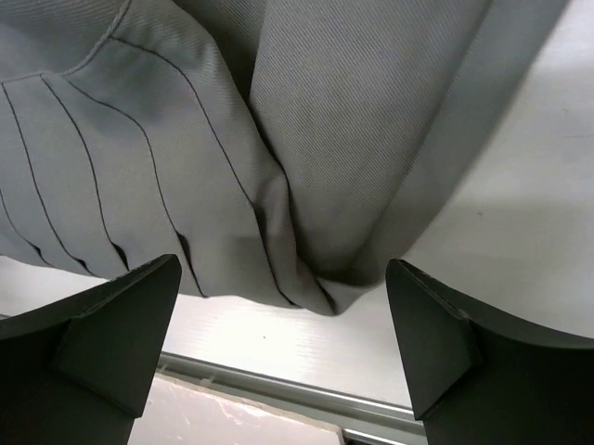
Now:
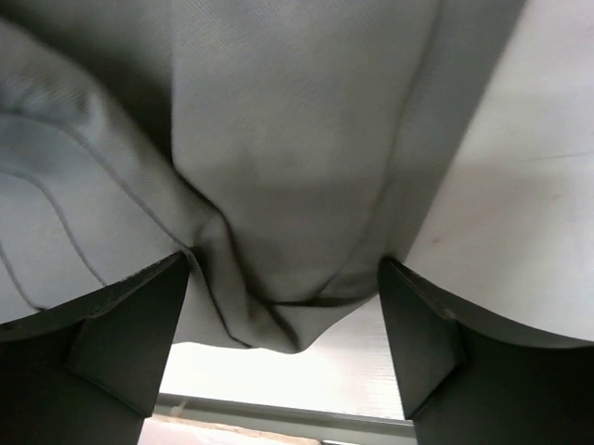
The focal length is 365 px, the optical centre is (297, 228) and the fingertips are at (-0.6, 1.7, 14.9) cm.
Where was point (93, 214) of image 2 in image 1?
[183, 156]
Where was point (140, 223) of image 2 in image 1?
[218, 170]
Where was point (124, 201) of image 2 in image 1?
[211, 146]
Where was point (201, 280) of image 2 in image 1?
[257, 237]
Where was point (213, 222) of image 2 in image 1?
[276, 178]
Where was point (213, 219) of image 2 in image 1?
[277, 175]
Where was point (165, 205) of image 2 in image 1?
[242, 155]
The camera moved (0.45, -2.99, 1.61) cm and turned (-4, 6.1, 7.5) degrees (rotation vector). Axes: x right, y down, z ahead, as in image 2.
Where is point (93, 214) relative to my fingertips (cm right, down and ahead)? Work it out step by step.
Same point in image 1: (183, 156)
Lens distortion: small
Without the rotation = (183, 156) rotated by (4, -6.1, -7.5) degrees = (126, 145)
Disparity in y = 145 - 214 = -69 px
Pixels from centre = 145 - 228 = -83 px
Depth = (focal length * move down - pixels from centre * move ahead) / disparity = (365 * (-2.99) - (-83) * 1.61) / (-69) = (-1091.35 - (-133.63)) / (-69) = -957.72 / (-69) = 13.9 cm
Right of the camera = (x - centre x) * depth / focal length = (93 - 297) * 13.9 / 365 = -7.8 cm
Down from the camera = (y - centre y) * depth / focal length = (214 - 228) * 13.9 / 365 = -0.5 cm
Offset = (right, down, depth) - fingertips = (-7.8, -0.5, 13.9) - (-0.6, 1.7, 14.9) = (-7.2, -2.2, -1.0) cm
Is that point where the fingertips would close? no
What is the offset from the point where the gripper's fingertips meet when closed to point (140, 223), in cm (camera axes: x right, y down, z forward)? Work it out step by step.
Same point in image 1: (218, 170)
Lens distortion: small
Without the rotation = (218, 170) rotated by (4, -6.1, -7.5) degrees = (166, 155)
Disparity in y = 155 - 223 = -68 px
Pixels from centre = 155 - 228 = -73 px
Depth = (focal length * move down - pixels from centre * move ahead) / disparity = (365 * (-2.99) - (-73) * 1.61) / (-68) = (-1091.35 - (-117.53)) / (-68) = -973.82 / (-68) = 14.3 cm
Right of the camera = (x - centre x) * depth / focal length = (140 - 297) * 14.3 / 365 = -6.2 cm
Down from the camera = (y - centre y) * depth / focal length = (223 - 228) * 14.3 / 365 = -0.2 cm
Offset = (right, down, depth) - fingertips = (-6.2, -0.2, 14.3) - (-0.6, 1.7, 14.9) = (-5.6, -1.9, -0.6) cm
Is that point where the fingertips would close? no
